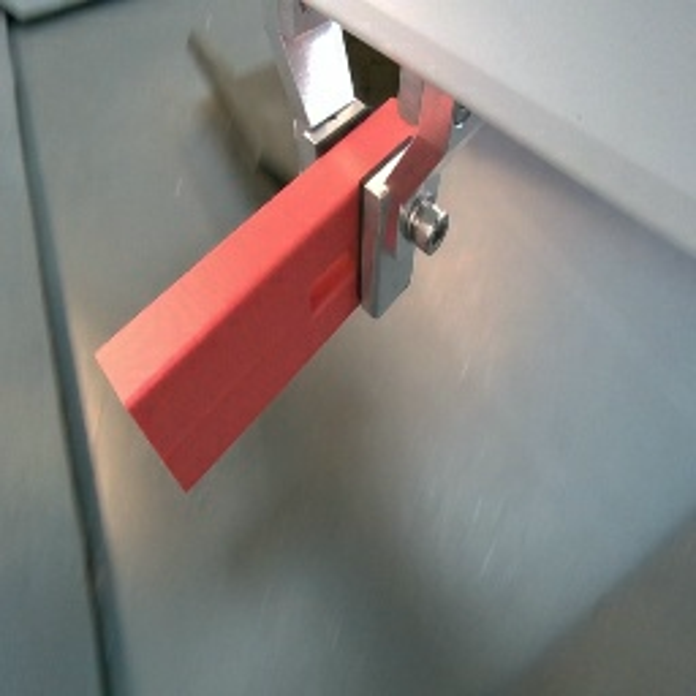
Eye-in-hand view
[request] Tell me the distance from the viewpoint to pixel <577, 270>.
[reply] 22.9 cm
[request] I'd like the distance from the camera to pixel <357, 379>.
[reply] 20.3 cm
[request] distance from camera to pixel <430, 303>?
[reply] 22.2 cm
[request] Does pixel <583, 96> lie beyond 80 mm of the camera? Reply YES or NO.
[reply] NO
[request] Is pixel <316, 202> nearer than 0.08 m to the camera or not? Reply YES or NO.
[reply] NO
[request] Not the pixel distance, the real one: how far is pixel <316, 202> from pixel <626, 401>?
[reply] 16.5 cm
